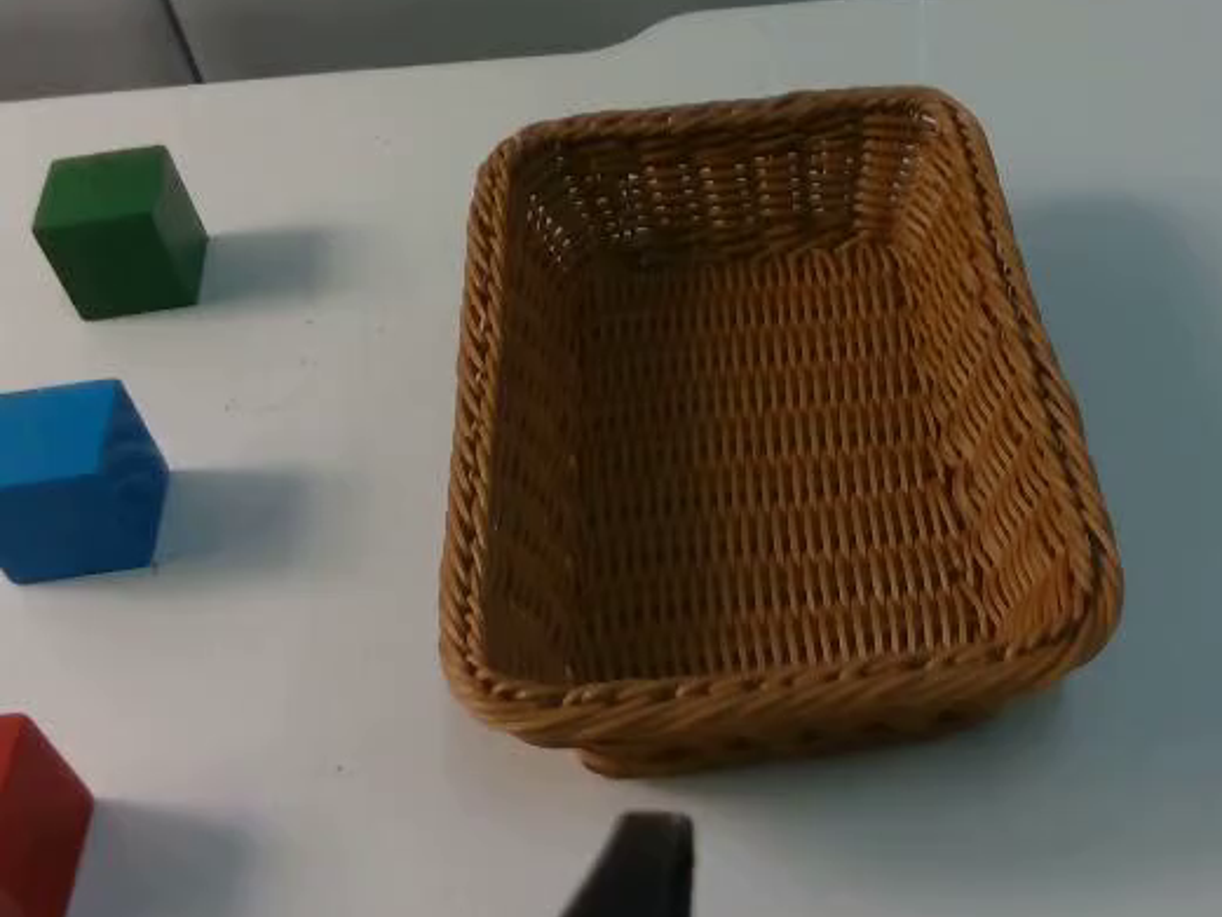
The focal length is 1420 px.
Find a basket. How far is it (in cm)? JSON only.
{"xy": [775, 693], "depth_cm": 39.5}
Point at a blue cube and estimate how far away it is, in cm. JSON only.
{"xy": [76, 479], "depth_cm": 49.1}
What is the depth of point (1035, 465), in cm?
44.5
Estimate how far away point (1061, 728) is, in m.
0.454
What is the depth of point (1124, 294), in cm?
58.5
